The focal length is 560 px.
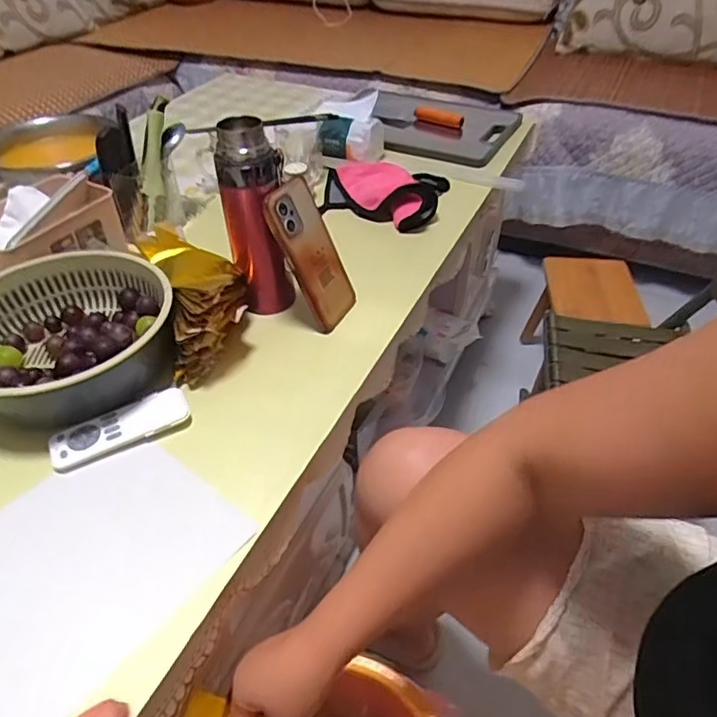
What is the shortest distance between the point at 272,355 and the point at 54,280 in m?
0.272

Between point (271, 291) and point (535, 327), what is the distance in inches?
33.69

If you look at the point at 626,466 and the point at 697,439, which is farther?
the point at 626,466

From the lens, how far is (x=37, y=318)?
644mm

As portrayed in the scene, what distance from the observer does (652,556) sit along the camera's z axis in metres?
0.461

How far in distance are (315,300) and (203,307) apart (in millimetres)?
137

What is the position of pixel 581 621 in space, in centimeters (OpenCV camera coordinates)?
(18.1, 21.4, 45.1)

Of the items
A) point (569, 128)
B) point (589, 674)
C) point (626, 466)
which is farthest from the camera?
point (569, 128)

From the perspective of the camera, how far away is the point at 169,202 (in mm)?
787

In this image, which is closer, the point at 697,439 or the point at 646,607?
the point at 697,439

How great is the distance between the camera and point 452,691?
3.216 ft

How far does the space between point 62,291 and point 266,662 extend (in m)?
0.479

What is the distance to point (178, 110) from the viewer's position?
1235 mm

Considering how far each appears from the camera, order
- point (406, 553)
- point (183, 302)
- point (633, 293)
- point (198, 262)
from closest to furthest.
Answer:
1. point (406, 553)
2. point (183, 302)
3. point (198, 262)
4. point (633, 293)

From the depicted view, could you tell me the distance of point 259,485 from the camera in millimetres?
509

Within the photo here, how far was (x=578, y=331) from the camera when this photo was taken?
3.258ft

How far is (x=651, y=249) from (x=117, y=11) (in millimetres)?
2049

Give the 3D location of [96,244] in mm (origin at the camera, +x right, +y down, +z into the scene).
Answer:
(-334, -145, 707)

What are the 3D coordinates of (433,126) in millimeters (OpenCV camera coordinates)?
(146, -454, 1085)

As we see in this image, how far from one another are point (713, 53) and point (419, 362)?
4.611ft

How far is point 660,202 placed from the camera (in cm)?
136.6

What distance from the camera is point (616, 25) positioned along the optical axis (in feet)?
5.681
